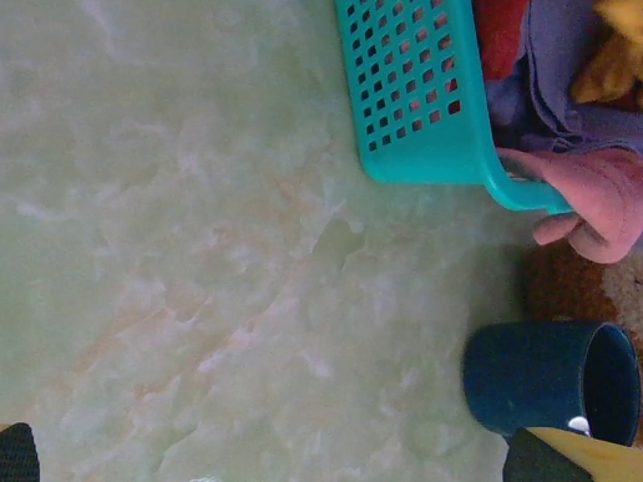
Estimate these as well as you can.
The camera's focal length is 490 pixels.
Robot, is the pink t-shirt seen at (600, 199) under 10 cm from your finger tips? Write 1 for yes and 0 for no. 0
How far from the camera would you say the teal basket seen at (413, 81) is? Its depth is about 25.9 cm.
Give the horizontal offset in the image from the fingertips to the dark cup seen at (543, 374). I'd say 17.5 cm right.
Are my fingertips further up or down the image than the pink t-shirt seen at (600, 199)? The fingertips are further down in the image.
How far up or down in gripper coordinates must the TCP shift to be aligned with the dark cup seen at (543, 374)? Shift 13.9 cm down.
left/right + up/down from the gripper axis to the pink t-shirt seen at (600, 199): You'd move 17.2 cm right and 2.0 cm down.
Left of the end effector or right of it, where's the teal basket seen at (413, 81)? Hmm, right.
